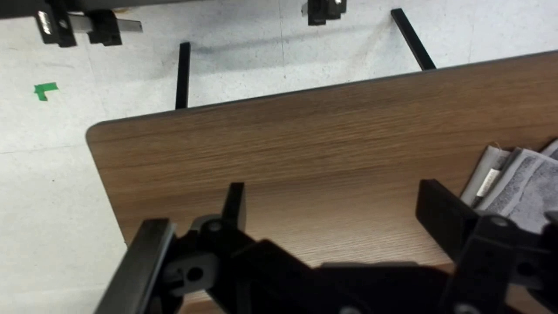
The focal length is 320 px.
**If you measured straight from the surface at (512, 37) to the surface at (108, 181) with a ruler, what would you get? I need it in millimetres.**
1169

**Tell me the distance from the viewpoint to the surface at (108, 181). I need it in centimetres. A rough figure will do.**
40

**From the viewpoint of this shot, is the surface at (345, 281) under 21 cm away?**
Yes.

